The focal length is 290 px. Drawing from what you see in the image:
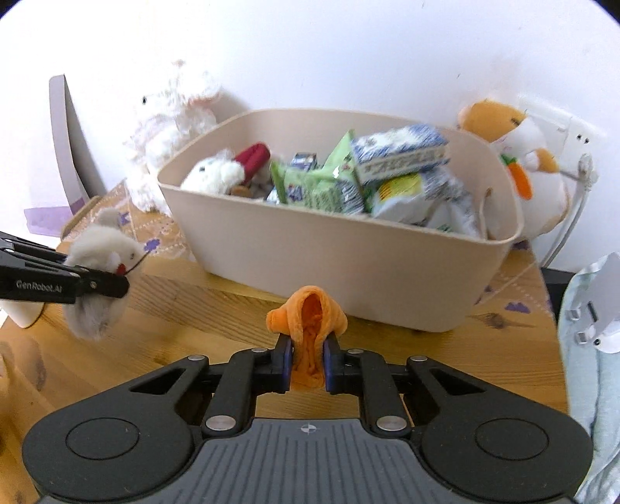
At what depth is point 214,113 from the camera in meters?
0.335

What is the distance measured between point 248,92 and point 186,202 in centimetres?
22.6

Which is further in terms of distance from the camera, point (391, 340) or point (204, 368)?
point (391, 340)

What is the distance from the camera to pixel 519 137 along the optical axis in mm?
222

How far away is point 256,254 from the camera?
207 millimetres

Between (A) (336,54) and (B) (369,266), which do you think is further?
(A) (336,54)

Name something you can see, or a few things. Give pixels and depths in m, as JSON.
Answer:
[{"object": "beige bin", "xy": [348, 264], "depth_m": 0.191}, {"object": "orange-and-white plush", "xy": [519, 163], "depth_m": 0.228}]

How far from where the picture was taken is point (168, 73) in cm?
27.5

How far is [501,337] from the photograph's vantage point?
0.663 ft

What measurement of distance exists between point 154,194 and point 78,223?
0.214m

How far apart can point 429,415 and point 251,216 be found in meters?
0.147

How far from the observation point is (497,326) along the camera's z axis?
0.210 meters

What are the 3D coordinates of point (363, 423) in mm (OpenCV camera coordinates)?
(11, 34, 57)

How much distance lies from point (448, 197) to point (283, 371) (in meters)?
0.158

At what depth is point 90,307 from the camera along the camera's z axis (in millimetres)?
181

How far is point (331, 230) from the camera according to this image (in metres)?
0.170

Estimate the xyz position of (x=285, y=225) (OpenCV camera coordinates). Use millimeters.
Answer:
(-17, -28, 175)

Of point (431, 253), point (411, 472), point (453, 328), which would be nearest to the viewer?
point (411, 472)
